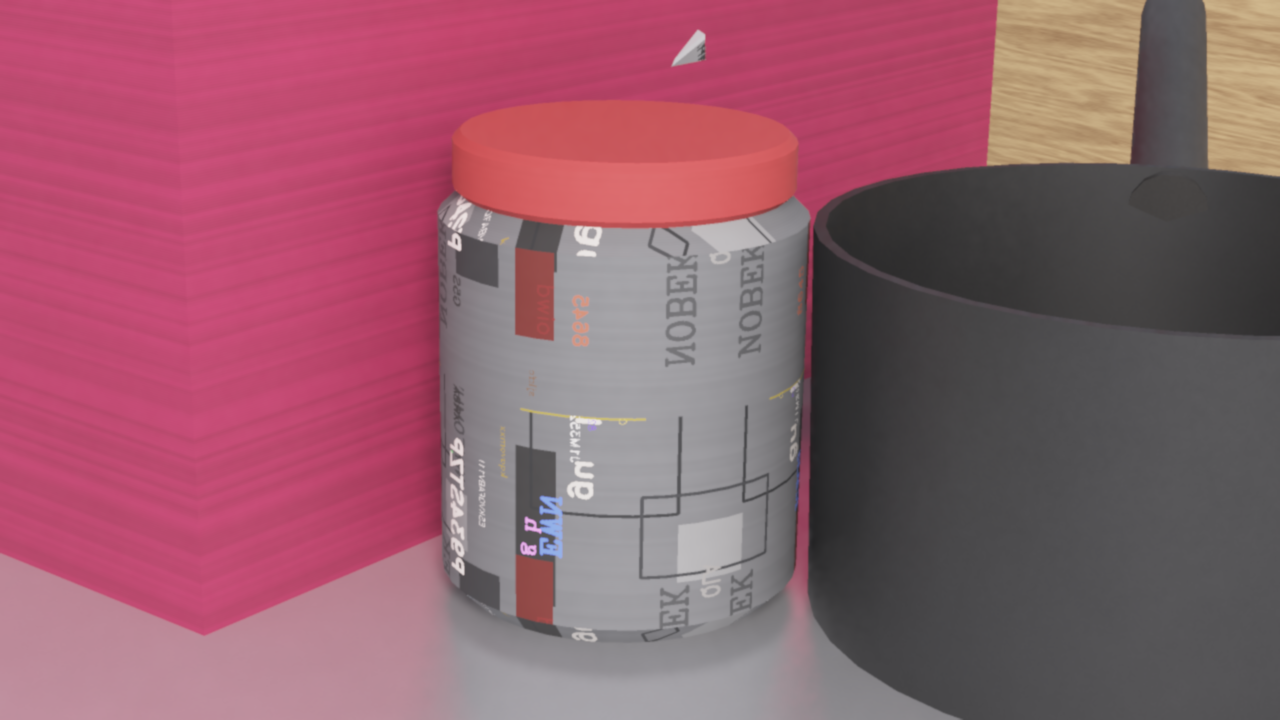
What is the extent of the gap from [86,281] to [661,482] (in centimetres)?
14.4

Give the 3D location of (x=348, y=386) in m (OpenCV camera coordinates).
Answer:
(-0.073, 0.007, 0.507)

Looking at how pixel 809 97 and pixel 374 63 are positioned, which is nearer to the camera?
pixel 374 63

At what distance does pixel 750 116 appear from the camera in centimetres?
50.6

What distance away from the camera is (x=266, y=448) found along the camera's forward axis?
0.489 m

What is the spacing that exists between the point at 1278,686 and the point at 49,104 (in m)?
0.303

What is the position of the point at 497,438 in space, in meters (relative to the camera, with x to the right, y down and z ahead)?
(-0.033, 0.018, 0.474)

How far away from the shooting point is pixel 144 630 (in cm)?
48.7

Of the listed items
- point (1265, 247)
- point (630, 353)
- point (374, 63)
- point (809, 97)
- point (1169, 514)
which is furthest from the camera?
point (809, 97)

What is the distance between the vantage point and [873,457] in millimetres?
455

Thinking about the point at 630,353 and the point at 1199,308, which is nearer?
the point at 630,353

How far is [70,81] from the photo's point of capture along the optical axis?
18.41 inches

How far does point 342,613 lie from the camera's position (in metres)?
0.498

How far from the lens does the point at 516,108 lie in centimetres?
51.1

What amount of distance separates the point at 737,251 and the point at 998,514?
8.3 cm

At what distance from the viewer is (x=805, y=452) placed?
24.16 inches

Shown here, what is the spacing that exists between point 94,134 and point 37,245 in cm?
3.9
